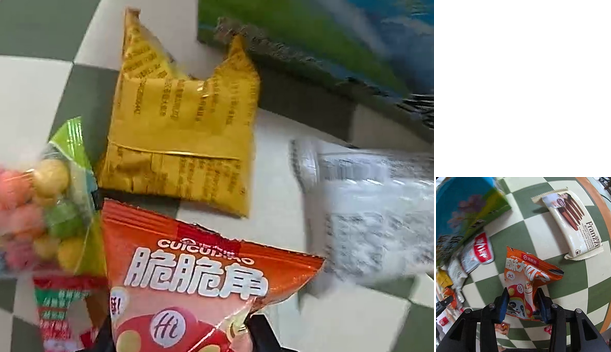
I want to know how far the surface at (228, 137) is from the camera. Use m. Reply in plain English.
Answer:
That's 0.130 meters.
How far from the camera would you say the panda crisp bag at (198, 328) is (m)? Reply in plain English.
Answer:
Its depth is about 0.084 meters.
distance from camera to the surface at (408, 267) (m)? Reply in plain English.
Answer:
0.142 meters or so.
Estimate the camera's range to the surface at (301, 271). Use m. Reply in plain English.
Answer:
The camera is 0.105 meters from the surface at (301, 271).
